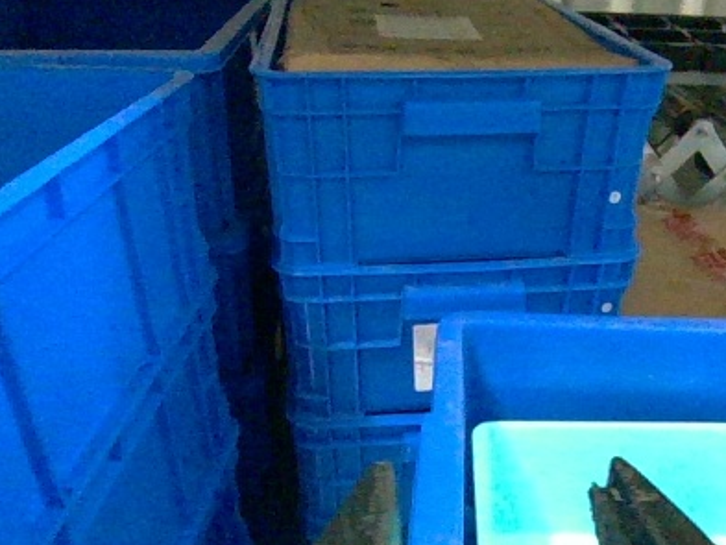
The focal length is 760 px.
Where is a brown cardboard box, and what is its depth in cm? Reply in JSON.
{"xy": [344, 26], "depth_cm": 67.7}
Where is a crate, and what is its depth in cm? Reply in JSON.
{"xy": [394, 165], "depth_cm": 57.1}
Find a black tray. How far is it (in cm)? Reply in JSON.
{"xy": [697, 50], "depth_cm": 115.0}
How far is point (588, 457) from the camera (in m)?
0.507
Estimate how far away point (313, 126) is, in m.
0.549
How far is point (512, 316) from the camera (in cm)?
50.9
